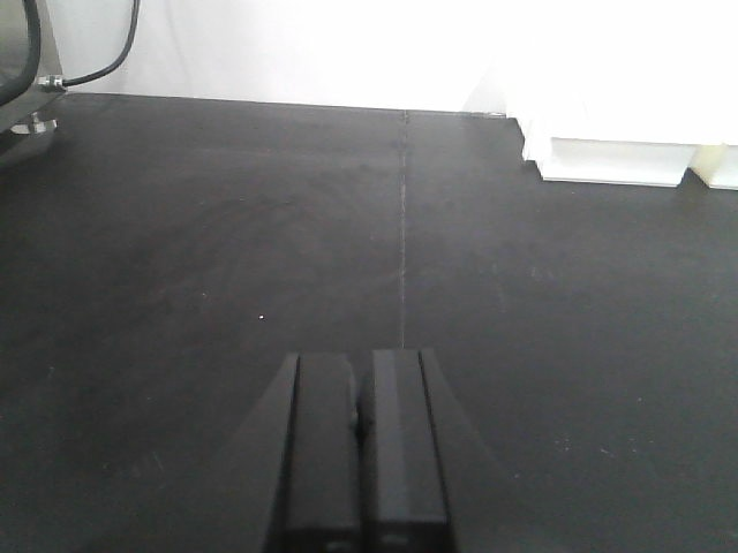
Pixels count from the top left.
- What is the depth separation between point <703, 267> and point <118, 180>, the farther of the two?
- 106 mm
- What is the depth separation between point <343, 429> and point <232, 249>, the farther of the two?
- 358 mm
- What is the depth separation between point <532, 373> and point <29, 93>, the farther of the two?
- 264 mm
